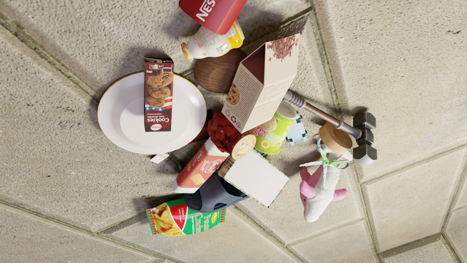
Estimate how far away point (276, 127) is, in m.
0.758
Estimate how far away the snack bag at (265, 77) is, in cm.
66.5
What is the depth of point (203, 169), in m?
0.864
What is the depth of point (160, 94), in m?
0.634
